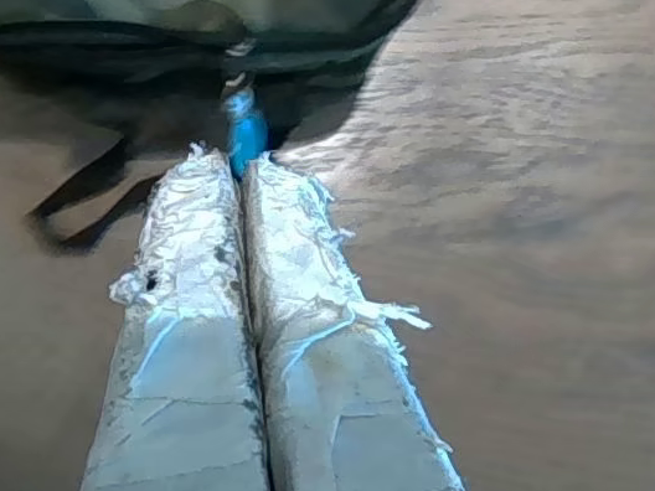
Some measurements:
the depth at the point at (46, 151)?
A. 1126 mm B. 632 mm C. 355 mm
Answer:
B
How far off is the point at (568, 310) from whoever took this picture?
A. 1287 mm B. 677 mm
Answer:
B
Does the point at (254, 1) or the point at (644, 86) sit farther from the camera?
A. the point at (254, 1) B. the point at (644, 86)
Answer:
B
For this image, is the point at (648, 42) less than 1500 mm away from the camera?
A. No B. Yes
Answer:
B
Give me the depth of the point at (343, 218).
A. 77 mm B. 658 mm C. 321 mm D. 157 mm
Answer:
B
How far into the scene is the point at (215, 125), counting from the camera?
A. 640 mm B. 145 mm C. 305 mm
Answer:
A
If I drew a straight line from the point at (254, 1) to the point at (644, 86), how long would it be?
A. 355 mm B. 672 mm
Answer:
A
